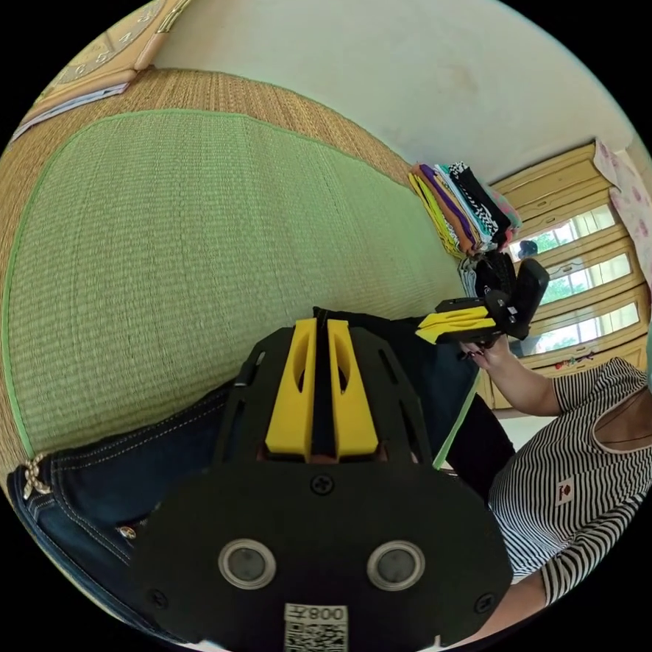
Between the point at [334, 247] and the point at [196, 377], the one more in the foreground is the point at [196, 377].
The point at [402, 316] lies at roughly forty-seven centimetres from the camera.
In this photo, of the point at [178, 337] and the point at [310, 252], the one closer to the camera is the point at [178, 337].
The straight-line distance between the point at [196, 377] and the point at [402, 316] is forty-three centimetres.
